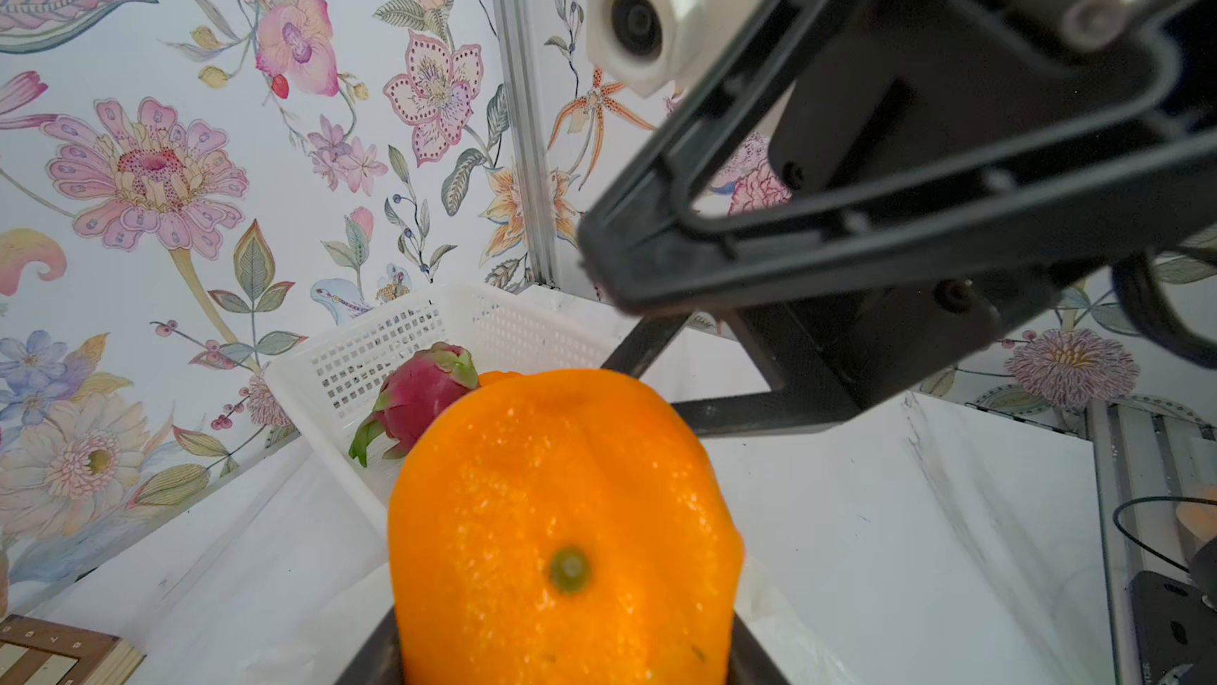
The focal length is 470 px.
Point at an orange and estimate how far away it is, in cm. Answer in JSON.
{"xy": [565, 541], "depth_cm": 7.7}
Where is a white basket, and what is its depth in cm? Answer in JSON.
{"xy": [326, 376], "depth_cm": 55.0}
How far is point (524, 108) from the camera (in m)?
0.755
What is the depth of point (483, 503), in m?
0.078
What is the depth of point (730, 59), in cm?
7.1
